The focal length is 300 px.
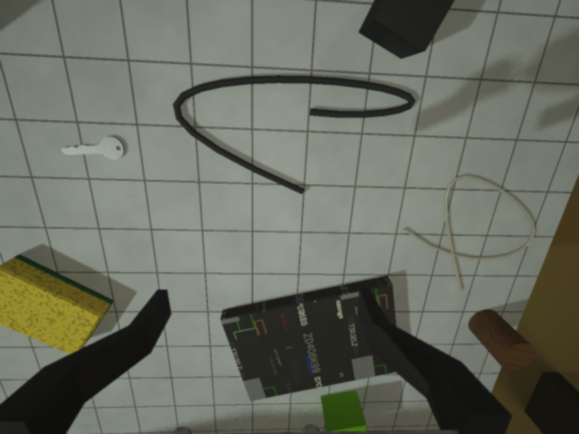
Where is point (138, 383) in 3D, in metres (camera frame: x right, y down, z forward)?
(-0.187, 0.207, 0.369)

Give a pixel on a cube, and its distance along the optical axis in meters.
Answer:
[404,24], 0.206 meters

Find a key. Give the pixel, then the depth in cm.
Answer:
(103,148), 26.3 cm

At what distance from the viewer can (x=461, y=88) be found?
0.263 metres

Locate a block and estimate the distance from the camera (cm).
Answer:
(343, 412), 36.7 cm

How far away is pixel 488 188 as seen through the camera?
0.983 ft

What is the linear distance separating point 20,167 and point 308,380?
371 millimetres

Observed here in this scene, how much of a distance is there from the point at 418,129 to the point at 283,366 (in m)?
0.295

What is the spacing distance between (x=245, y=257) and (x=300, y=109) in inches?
6.16

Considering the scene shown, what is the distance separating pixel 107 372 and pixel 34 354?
0.337 m

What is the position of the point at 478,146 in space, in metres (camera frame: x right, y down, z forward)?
(0.179, -0.068, 0.283)

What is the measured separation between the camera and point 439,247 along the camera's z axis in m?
0.321

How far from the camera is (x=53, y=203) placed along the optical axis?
281mm

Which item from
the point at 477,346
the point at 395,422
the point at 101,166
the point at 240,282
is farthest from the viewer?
the point at 395,422

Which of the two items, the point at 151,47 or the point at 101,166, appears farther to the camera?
the point at 101,166

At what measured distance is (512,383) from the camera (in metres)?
1.299

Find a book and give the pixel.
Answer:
(305, 339)

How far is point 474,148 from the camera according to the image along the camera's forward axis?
28.4cm

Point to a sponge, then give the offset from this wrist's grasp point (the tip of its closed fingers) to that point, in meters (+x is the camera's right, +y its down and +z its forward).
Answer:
(49, 305), offset (-0.222, 0.043, 0.140)

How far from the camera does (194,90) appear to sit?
0.811 ft

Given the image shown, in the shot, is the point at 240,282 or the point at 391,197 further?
the point at 240,282

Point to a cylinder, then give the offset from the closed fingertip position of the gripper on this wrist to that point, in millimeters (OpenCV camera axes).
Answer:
[501,340], offset (238, 88, 166)

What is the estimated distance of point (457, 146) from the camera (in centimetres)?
28.2
